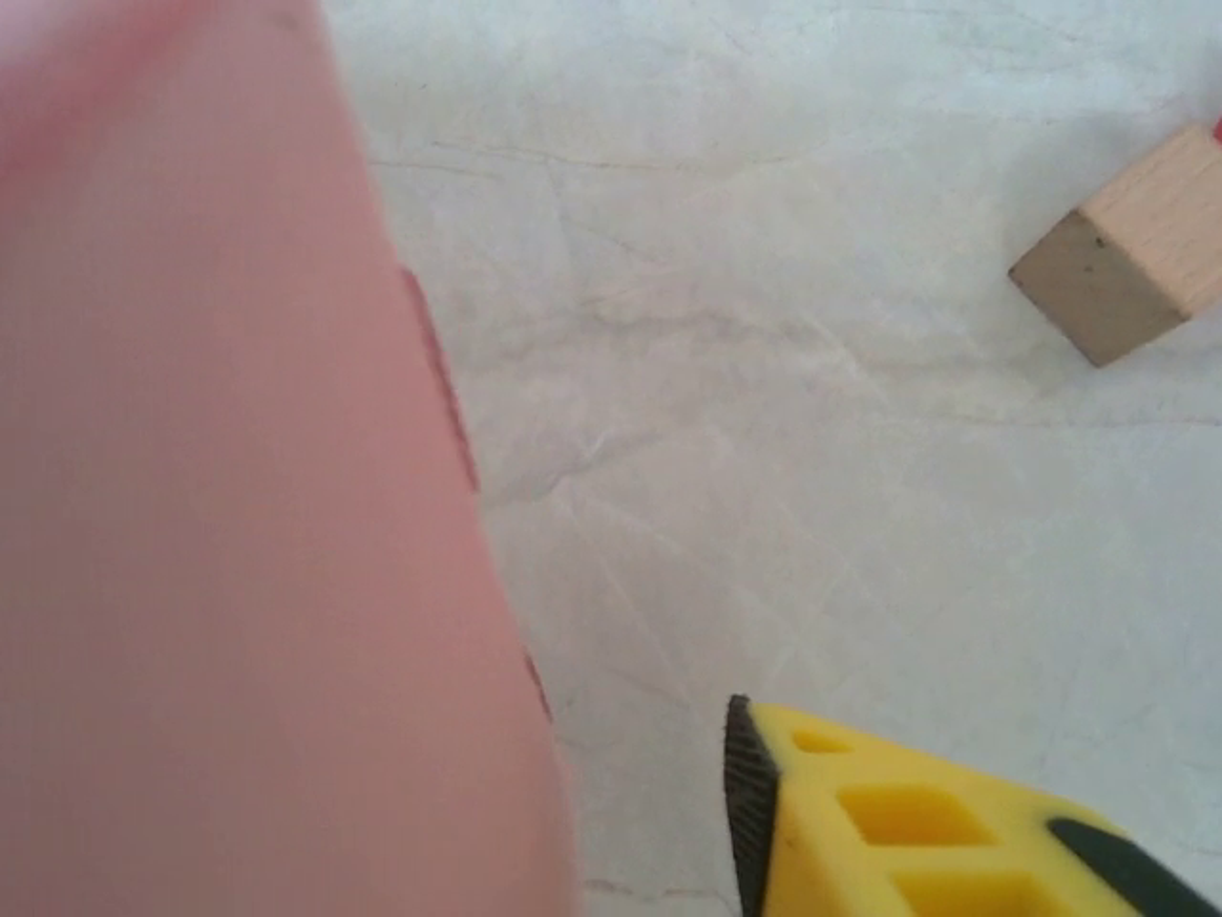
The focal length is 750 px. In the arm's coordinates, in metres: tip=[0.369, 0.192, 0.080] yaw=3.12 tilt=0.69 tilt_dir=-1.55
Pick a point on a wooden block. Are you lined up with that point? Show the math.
Wooden block: pixel (1127, 268)
Spot straight below the gripper: (624, 698)
Error right in the picture ≈ 0.098 m
Error up in the picture ≈ 0.081 m
Picture right, in the arm's axes = (cos(yaw), sin(yaw)) = (cos(3.12), sin(3.12)) = (-1.000, 0.022)
Picture up, in the arm's axes = (-sin(yaw), cos(yaw)) = (-0.022, -1.000)
Move = error right × picture right + error up × picture up = 0.098 × (-1.000, 0.022) + 0.081 × (-0.022, -1.000) = (-0.100, -0.079) m
Target = tip + move = (0.369, 0.192) + (-0.100, -0.079) = (0.269, 0.113) m
Length of the move = √((-0.100)² + (-0.079)²) = 0.127 m
Lined up (within 0.02 m)? 0.127 ≥ 0.02, so no
